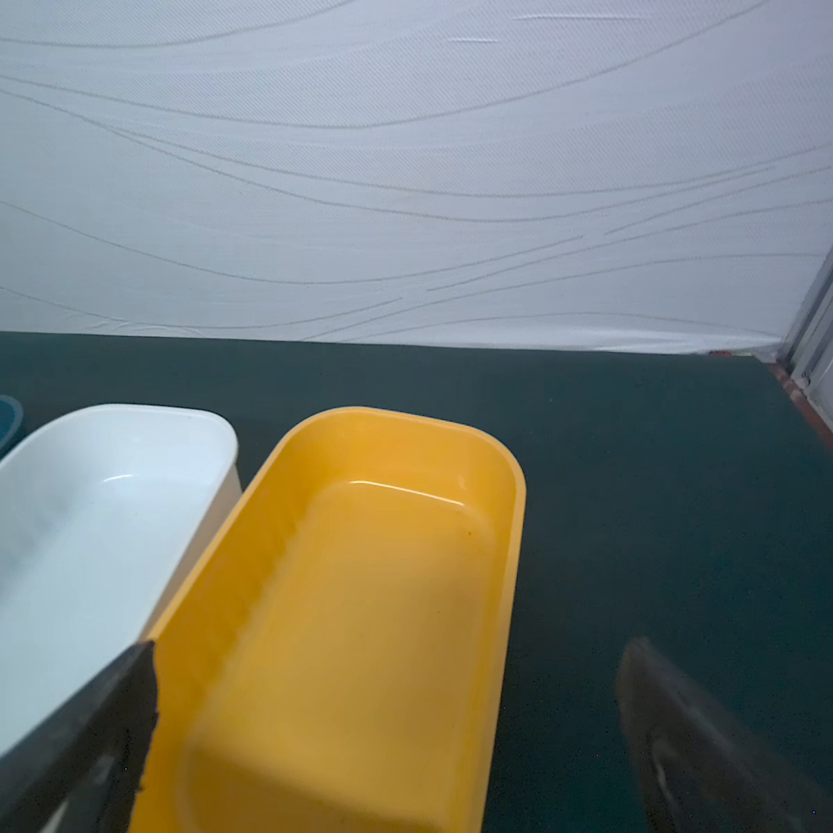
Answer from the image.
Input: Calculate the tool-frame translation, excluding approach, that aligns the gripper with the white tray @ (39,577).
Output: In gripper coordinates, pointing the fingers straight at the white tray @ (39,577) calls for a shift of 23.6 cm left and 15.6 cm down.
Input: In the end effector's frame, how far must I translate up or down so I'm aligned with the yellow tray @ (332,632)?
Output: The up/down move of the end effector in its own frame that lines it up with the yellow tray @ (332,632) is 15.4 cm down.
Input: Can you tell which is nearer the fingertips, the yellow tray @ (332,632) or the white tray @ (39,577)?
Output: Of the yellow tray @ (332,632) and the white tray @ (39,577), the one the claw is nearest to is the yellow tray.
